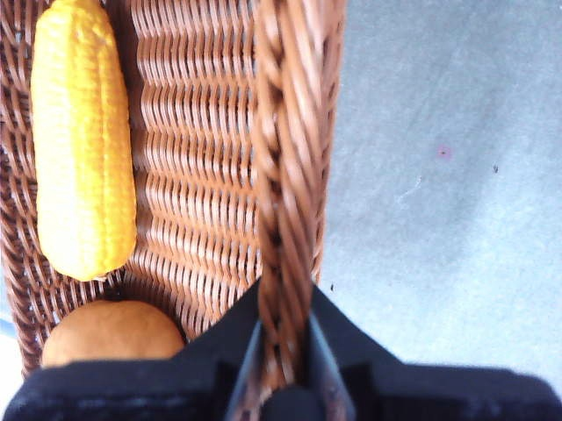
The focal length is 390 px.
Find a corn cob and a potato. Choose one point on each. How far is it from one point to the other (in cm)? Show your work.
Corn cob: at (84, 140), depth ≈ 18.4 cm
Potato: at (110, 332), depth ≈ 19.6 cm
Offset in the image plane ≈ 9.3 cm
Depth offset = 19.6 - 18.4 = 1.2 cm
Straight-line distance = √(offset in the image plane² + depth offset²) = √(9.3² + 1.2²) = 9.4 cm
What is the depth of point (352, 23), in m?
0.288
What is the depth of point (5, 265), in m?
0.210
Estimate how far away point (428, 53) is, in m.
0.281
